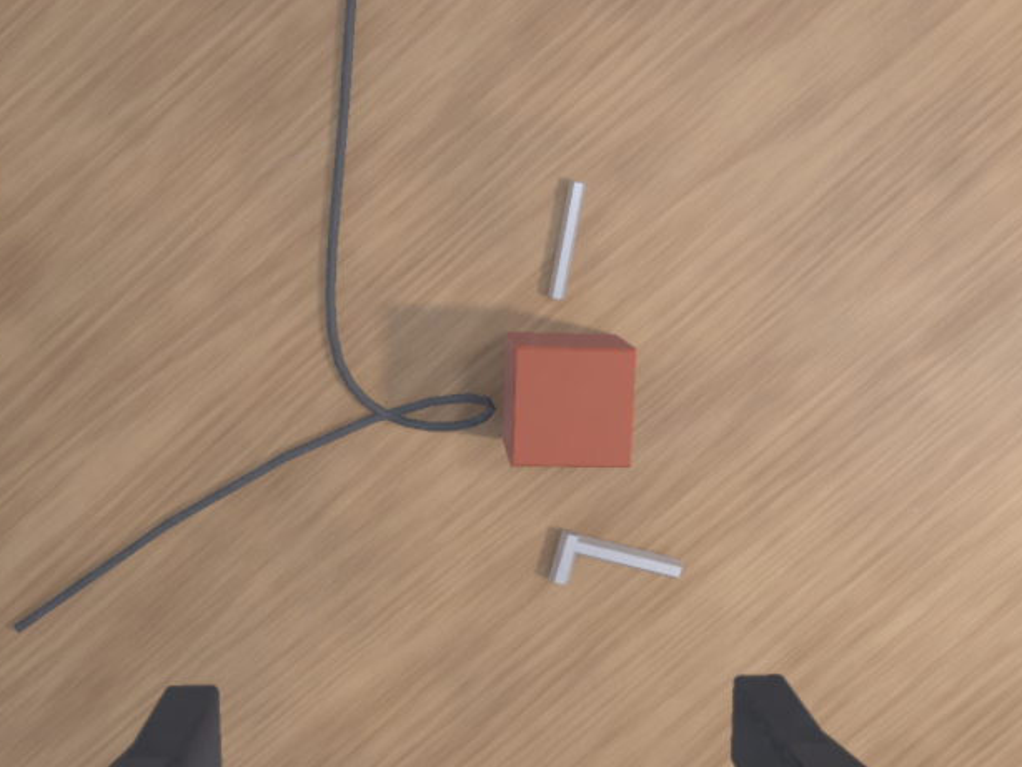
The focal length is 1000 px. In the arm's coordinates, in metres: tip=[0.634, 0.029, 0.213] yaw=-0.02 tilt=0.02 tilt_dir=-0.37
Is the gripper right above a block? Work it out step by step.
Block: pixel (568, 400)
Going straight down, the gripper lands at: (451, 403)
Gap right in the image ≈ 0.033 m
Gap up in the image ≈ 0.008 m
Image right, in the arm's axes = (cos(yaw), sin(yaw)) = (cos(-0.02), sin(-0.02)) = (1.000, -0.020)
Image up, in the arm's axes = (-sin(yaw), cos(yaw)) = (0.020, 1.000)
Move = gap right × image right + gap up × image up = 0.033 × (1.000, -0.020) + 0.008 × (0.020, 1.000) = (0.033, 0.007) m
New position = tip + move = (0.634, 0.029) + (0.033, 0.007) = (0.667, 0.036) m
Distance to move = √(0.033² + 0.007²) = 0.034 m
Lined up (within 0.02 m)? 0.034 ≥ 0.02, so no
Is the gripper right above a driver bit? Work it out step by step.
Driver bit: pixel (566, 240)
Going straight down, the gripper lands at: (451, 403)
Gap right in the image ≈ 0.036 m
Gap up in the image ≈ 0.052 m
Image right, in the arm's axes = (cos(yaw), sin(yaw)) = (cos(-0.02), sin(-0.02)) = (1.000, -0.020)
Image up, in the arm's axes = (-sin(yaw), cos(yaw)) = (0.020, 1.000)
Move = gap right × image right + gap up × image up = 0.036 × (1.000, -0.020) + 0.052 × (0.020, 1.000) = (0.037, 0.051) m
New position = tip + move = (0.634, 0.029) + (0.037, 0.051) = (0.671, 0.080) m
Distance to move = √(0.037² + 0.051²) = 0.063 m
Lined up (within 0.02 m)? 0.063 ≥ 0.02, so no
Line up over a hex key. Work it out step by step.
Hex key: pixel (608, 554)
Going straight down, the gripper lands at: (451, 403)
Gap right in the image ≈ 0.050 m
Gap up in the image ≈ -0.048 m
Image right, in the arm's axes = (cos(yaw), sin(yaw)) = (cos(-0.02), sin(-0.02)) = (1.000, -0.020)
Image up, in the arm's axes = (-sin(yaw), cos(yaw)) = (0.020, 1.000)
Move = gap right × image right + gap up × image up = 0.050 × (1.000, -0.020) + (-0.048) × (0.020, 1.000) = (0.049, -0.049) m
New position = tip + move = (0.634, 0.029) + (0.049, -0.049) = (0.683, -0.020) m
Distance to move = √(0.049² + (-0.049)²) = 0.069 m
Lined up already (within 0.02 m)? 0.069 ≥ 0.02, so no
